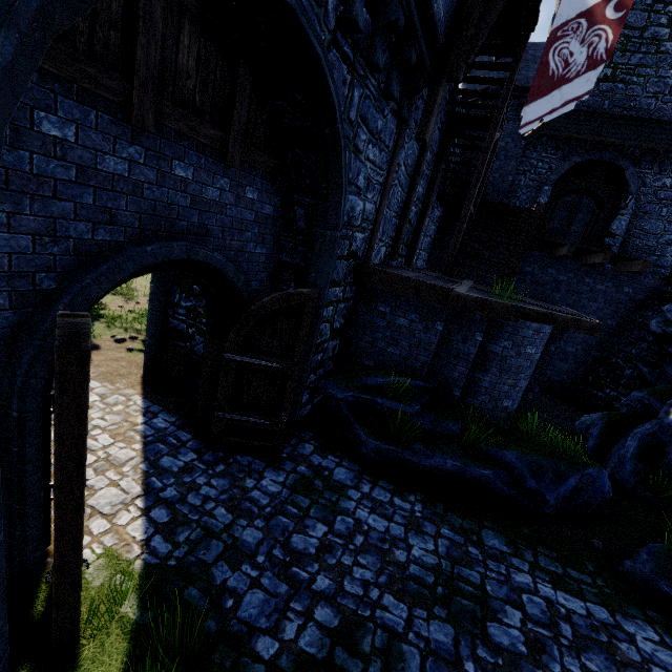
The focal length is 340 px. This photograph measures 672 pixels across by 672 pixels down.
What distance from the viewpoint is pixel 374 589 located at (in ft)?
14.7

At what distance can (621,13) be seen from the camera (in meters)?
5.72

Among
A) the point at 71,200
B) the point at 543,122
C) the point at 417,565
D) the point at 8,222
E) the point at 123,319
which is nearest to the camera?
the point at 8,222

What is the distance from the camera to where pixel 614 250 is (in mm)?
14328

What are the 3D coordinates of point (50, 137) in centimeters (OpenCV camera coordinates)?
(-246, -172, 290)

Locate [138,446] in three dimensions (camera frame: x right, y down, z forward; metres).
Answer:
(-3.66, 2.05, 6.21)

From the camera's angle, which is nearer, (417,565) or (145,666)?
(145,666)

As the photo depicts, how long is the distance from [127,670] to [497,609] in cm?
434

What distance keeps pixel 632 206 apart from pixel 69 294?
18879mm

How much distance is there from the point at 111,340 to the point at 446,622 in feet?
34.3

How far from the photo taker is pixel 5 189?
2.75 metres

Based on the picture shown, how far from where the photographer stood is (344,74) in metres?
4.89

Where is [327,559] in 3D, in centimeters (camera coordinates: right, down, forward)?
(-13, 323, 487)

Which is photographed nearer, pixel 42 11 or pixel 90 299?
pixel 42 11

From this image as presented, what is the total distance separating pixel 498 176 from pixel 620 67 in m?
5.53

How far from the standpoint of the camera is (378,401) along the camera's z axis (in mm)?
7348

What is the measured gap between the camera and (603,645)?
4113 millimetres

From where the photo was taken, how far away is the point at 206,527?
197 inches

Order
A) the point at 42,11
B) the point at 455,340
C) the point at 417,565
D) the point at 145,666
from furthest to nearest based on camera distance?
the point at 455,340 > the point at 417,565 > the point at 145,666 > the point at 42,11

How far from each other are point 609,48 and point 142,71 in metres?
7.54

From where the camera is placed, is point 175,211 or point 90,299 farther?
point 175,211

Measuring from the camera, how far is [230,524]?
203 inches

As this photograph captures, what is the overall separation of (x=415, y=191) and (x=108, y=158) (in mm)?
8261
